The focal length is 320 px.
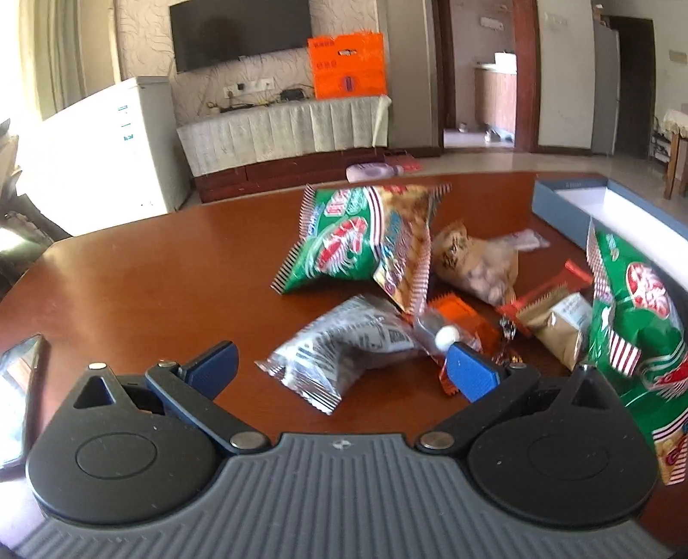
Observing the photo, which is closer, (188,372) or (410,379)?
(188,372)

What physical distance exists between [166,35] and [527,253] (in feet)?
7.90

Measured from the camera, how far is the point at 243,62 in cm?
171.3

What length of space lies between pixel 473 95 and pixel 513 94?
76.1 centimetres

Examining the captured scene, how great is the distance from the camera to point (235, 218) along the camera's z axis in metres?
0.41

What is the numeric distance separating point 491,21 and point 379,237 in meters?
4.15

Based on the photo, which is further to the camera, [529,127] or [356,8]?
[529,127]

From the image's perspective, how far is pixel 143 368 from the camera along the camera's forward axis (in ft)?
0.65

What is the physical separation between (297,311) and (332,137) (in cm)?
165.2

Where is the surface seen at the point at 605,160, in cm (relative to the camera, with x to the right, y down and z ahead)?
(268.3, -111.5, 233.0)

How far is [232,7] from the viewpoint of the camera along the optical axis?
1.42 metres

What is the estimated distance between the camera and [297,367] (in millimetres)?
157

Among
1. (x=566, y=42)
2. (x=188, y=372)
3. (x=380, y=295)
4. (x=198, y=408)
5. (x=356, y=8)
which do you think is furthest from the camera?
(x=566, y=42)

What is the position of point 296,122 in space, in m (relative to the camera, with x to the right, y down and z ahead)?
(-0.266, -0.804, 1.623)

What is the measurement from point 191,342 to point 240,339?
4.1cm

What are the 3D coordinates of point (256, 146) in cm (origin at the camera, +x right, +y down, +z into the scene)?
(-49.6, -69.1, 167.7)

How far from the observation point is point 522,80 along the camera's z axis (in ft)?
6.92

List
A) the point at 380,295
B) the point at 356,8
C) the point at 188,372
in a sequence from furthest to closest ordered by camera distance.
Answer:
the point at 356,8 > the point at 380,295 > the point at 188,372

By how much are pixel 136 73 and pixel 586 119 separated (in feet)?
12.77

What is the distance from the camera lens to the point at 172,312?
25.1 centimetres

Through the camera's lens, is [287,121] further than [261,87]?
No

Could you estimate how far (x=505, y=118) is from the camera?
2.74 m

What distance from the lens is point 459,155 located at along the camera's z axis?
2.29 metres
